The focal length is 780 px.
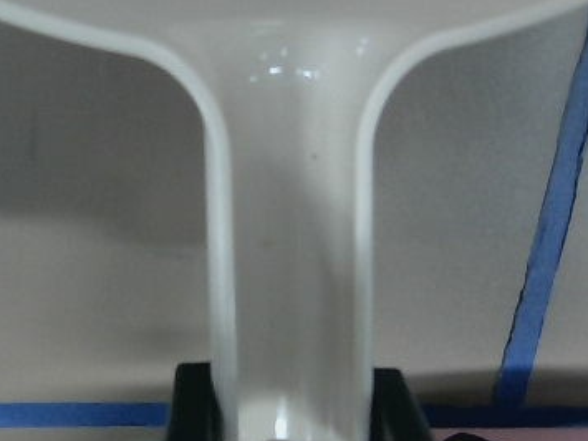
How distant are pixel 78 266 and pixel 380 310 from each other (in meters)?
0.10

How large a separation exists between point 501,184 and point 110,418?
0.475 feet

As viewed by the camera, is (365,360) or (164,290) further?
(164,290)

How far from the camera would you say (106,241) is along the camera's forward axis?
8.93 inches

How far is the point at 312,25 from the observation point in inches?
6.01

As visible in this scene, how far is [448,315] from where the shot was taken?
9.92 inches

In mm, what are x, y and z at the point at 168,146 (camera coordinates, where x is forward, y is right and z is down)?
(217, -36, -21)

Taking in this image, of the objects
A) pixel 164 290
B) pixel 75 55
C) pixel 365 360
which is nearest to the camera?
pixel 365 360

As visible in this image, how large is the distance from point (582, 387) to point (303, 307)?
0.514ft

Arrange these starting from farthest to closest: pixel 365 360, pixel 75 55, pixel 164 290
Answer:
pixel 164 290, pixel 75 55, pixel 365 360

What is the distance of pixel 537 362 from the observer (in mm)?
264

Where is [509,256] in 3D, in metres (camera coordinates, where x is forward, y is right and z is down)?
(0.246, 0.067, 0.011)

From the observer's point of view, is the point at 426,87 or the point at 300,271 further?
the point at 426,87

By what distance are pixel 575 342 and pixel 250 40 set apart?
0.17 metres

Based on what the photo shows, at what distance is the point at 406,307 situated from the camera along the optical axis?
0.25m

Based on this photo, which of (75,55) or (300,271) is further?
(75,55)

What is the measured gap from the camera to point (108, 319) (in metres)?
0.24

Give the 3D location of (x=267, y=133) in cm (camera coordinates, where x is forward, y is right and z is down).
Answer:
(15.0, -0.5, -1.7)

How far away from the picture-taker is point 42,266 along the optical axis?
227 millimetres

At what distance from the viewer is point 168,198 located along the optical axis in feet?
0.73

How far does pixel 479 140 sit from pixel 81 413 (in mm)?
152

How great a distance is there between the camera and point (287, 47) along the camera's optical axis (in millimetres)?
152

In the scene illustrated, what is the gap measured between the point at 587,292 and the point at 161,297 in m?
0.14
